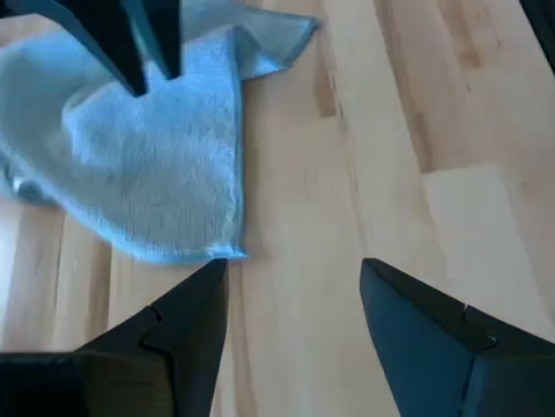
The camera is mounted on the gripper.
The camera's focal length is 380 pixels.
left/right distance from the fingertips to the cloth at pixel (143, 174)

10.6 centimeters left.

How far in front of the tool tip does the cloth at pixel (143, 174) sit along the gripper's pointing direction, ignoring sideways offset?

18.5 centimeters.

